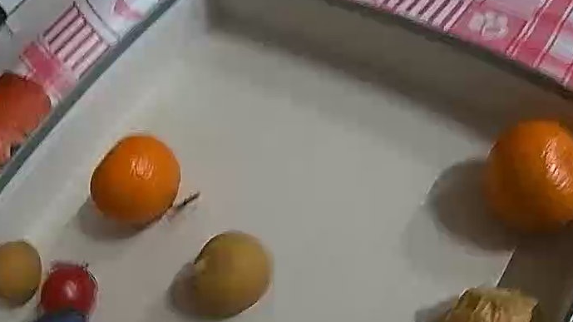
1. Check this for me: is the orange at (133,185) narrower than 1 centimetre?
Nope.
2. Take the orange at (133,185) as the reference point: in the frame, is the cherry tomato at (68,287) up or down from it?
Down.
